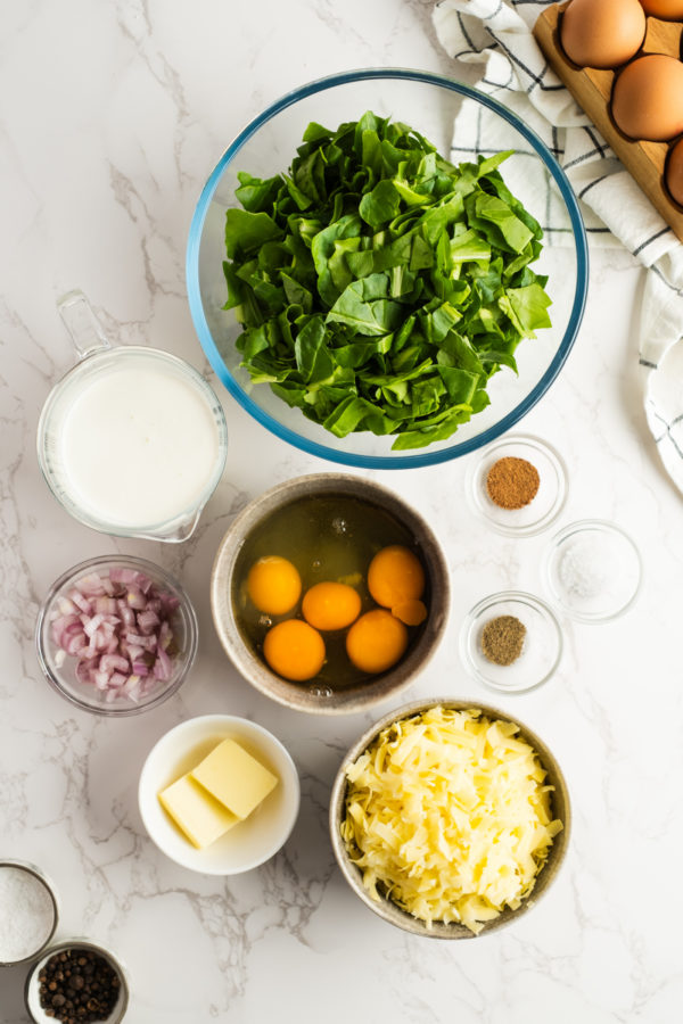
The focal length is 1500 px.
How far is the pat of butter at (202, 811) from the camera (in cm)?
95.7
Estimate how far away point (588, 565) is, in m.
1.001
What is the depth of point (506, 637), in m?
0.992
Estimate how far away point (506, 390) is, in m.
0.927
